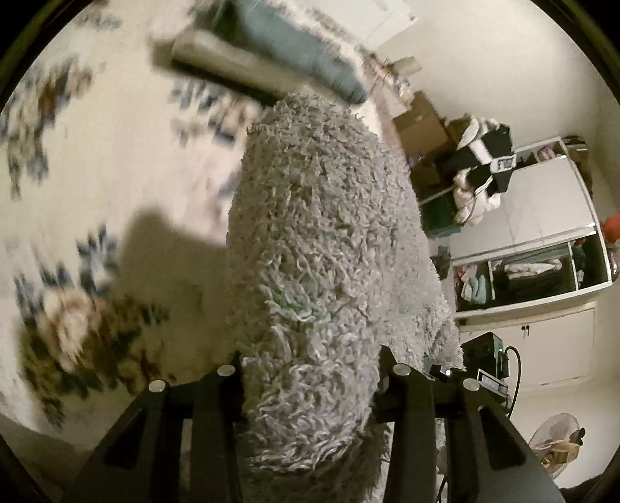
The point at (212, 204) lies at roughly 0.27 m from the camera.
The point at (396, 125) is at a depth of 1.60 m.
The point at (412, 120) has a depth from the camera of 1.49 m.
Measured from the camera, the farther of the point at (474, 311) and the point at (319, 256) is the point at (474, 311).
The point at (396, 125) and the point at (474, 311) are 1.93 m apart.
